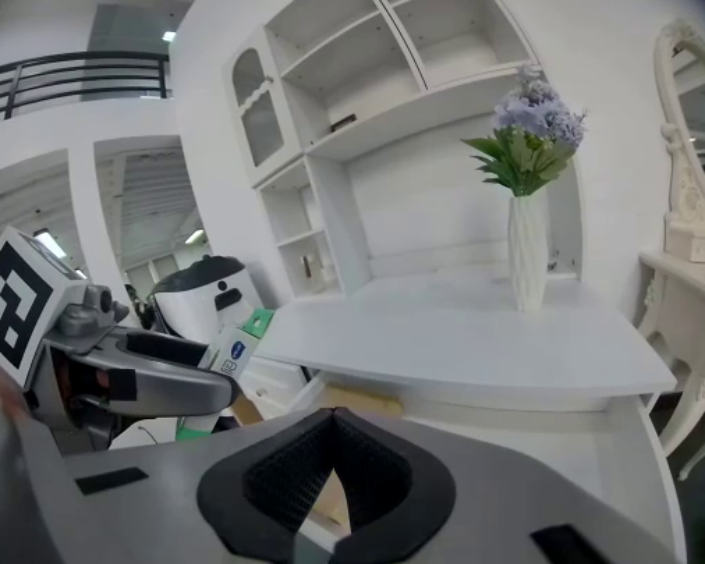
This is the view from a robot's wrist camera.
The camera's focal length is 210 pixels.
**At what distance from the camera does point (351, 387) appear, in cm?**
~38.9 centimetres

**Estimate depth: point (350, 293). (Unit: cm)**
~75.7 centimetres

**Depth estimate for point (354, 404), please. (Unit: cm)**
~34.6 centimetres

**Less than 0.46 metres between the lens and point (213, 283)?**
no

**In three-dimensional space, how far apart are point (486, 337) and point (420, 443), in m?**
~0.321 metres

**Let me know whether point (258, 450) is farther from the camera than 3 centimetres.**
yes

